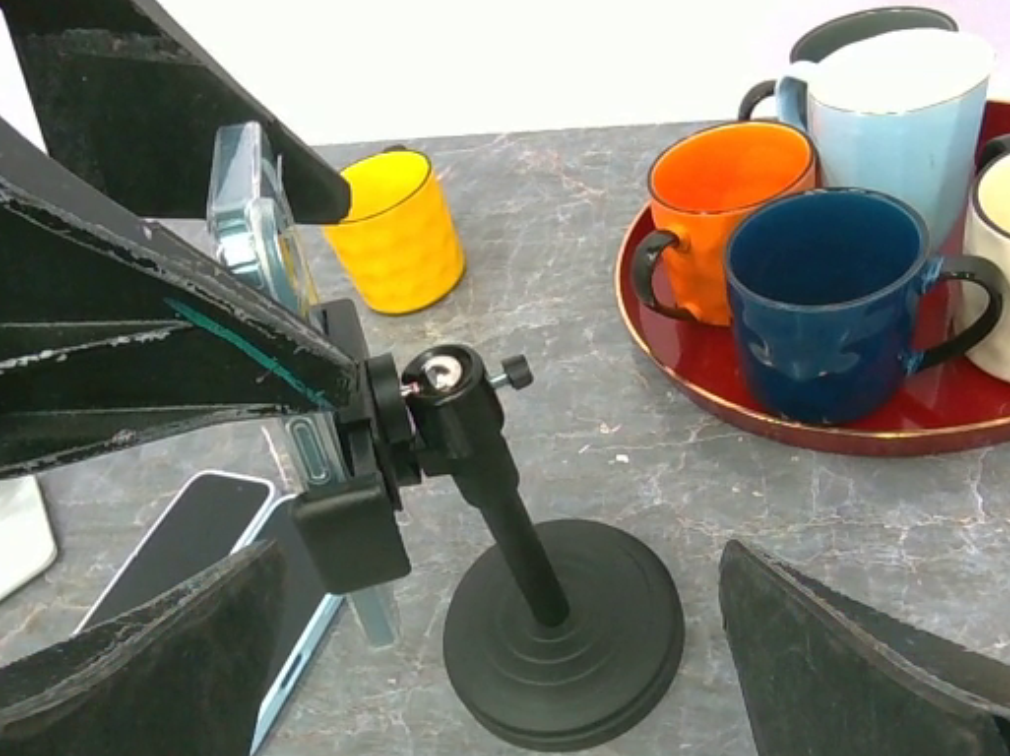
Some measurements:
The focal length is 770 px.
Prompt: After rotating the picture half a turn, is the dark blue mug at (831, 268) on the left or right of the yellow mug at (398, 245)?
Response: left

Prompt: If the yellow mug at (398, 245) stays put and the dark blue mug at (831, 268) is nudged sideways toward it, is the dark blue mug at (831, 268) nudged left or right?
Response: left

